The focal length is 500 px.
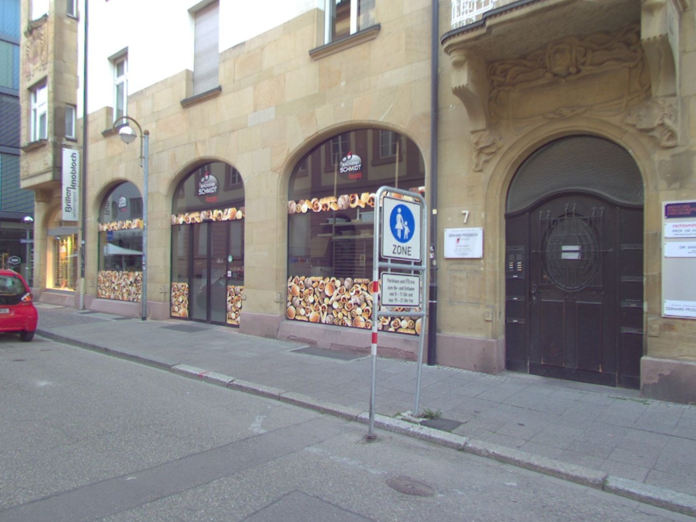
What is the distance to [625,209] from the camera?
618cm

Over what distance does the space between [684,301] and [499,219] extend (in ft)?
7.08

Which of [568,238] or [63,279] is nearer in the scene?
[568,238]

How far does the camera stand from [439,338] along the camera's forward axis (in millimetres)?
7214

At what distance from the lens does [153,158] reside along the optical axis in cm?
1215

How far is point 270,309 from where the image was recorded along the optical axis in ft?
30.9

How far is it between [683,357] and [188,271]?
9.33m

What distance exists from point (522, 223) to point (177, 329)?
727cm

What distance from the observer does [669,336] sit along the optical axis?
5.68 metres

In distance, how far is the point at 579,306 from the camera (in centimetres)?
648

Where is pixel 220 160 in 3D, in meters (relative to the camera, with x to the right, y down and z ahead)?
(-2.72, -2.10, 10.46)

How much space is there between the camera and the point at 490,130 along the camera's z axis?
677 cm

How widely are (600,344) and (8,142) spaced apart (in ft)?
101

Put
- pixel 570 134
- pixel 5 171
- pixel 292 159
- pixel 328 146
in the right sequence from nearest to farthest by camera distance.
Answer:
pixel 570 134 → pixel 292 159 → pixel 328 146 → pixel 5 171

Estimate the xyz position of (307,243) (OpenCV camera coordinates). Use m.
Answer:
(-0.81, -0.34, 9.86)

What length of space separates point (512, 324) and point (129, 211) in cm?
1310

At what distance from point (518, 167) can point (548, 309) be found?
6.04 ft

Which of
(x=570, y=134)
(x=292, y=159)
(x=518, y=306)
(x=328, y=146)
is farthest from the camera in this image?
(x=328, y=146)

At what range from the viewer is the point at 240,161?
10027 mm

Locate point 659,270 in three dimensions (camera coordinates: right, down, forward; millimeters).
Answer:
(3308, 95, 5761)

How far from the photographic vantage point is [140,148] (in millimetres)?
12595

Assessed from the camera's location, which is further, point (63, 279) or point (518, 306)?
point (63, 279)

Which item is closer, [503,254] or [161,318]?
[503,254]
